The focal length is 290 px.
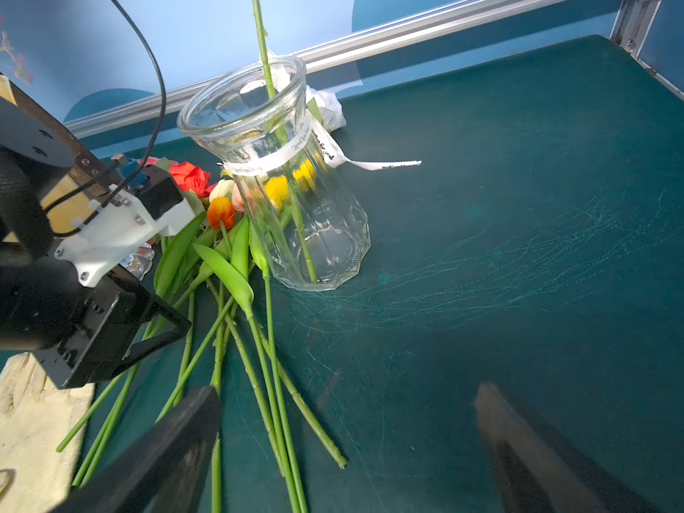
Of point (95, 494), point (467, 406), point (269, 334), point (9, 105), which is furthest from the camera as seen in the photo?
point (269, 334)

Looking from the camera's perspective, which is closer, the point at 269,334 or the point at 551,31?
the point at 269,334

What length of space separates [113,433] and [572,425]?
0.379m

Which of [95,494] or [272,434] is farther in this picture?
[272,434]

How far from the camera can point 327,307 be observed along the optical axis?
0.961 feet

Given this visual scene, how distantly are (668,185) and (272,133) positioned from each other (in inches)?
14.43

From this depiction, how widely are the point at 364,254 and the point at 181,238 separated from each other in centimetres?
22.5

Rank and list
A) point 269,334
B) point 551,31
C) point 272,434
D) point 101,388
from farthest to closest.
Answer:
point 551,31
point 101,388
point 269,334
point 272,434

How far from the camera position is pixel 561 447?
70mm

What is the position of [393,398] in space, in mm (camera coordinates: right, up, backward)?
(40, -104, -230)

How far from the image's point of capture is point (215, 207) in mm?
363

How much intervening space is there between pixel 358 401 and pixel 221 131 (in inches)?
8.20

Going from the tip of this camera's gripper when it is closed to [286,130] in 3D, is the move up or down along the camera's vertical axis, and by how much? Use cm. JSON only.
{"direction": "up", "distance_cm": 12.5}

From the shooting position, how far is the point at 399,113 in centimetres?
46.2

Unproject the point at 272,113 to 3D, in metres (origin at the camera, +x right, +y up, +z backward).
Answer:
(-0.042, 0.081, -0.171)

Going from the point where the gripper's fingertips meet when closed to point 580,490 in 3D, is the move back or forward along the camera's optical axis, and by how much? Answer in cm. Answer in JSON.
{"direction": "back", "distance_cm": 3.8}

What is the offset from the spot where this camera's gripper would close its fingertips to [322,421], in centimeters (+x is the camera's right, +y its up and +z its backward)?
(-1.6, -7.6, -13.7)

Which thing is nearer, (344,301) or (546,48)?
(344,301)

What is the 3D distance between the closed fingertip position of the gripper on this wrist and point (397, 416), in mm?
148

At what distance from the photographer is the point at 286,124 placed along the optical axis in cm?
18.5

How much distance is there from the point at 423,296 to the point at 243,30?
0.521 metres

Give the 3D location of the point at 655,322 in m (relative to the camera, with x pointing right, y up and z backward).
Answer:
(0.231, -0.045, -0.213)

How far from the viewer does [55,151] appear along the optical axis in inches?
5.59

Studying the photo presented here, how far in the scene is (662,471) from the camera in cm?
17.2

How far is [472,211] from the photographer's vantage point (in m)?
0.313

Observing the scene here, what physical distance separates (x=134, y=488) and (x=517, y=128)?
1.503 ft

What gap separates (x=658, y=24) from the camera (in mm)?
383
